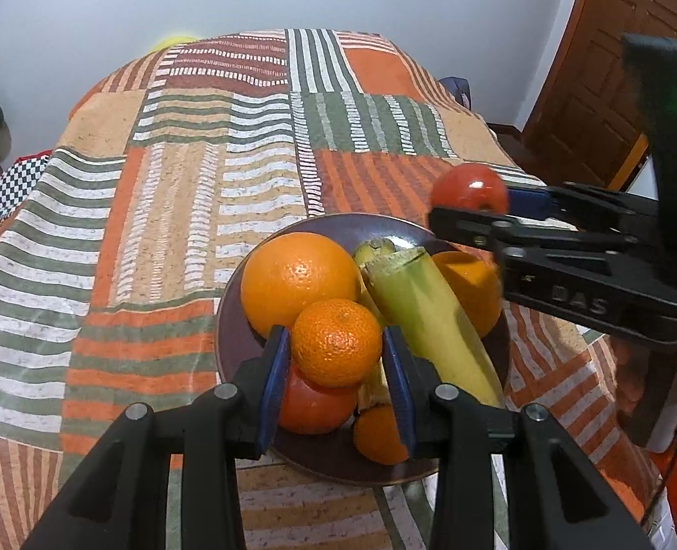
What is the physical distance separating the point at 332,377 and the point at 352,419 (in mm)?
70

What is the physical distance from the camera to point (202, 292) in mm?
194

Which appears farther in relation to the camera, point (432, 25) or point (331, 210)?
point (432, 25)

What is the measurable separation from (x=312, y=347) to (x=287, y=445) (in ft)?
0.248

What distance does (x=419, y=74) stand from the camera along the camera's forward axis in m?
0.489

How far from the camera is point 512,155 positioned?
1.654 metres

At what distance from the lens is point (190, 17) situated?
0.718m

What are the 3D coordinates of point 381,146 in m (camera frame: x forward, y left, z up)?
(0.342, -0.052, 0.153)

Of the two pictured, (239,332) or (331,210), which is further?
(331,210)

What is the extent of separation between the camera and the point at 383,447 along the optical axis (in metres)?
0.133

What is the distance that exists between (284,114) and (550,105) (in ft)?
6.780

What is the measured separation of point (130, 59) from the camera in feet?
2.432

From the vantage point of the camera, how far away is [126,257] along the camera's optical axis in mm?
208

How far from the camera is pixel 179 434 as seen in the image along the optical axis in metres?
0.063

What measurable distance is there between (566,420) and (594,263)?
0.171 meters

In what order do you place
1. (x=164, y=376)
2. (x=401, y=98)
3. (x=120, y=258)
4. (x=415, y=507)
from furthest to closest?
(x=401, y=98) > (x=120, y=258) > (x=164, y=376) > (x=415, y=507)

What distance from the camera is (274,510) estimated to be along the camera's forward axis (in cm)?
12.5

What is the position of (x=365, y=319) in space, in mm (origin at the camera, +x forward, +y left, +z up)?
(117, -10, -17)

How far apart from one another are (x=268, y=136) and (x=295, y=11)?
40.33 inches

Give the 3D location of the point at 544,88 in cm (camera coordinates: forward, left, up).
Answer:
(141.8, -139.3, 122.4)

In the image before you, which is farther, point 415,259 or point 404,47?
point 404,47

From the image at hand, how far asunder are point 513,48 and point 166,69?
6.271 feet

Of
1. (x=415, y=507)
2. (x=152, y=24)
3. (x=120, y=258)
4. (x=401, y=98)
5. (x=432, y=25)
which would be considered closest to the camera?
(x=415, y=507)
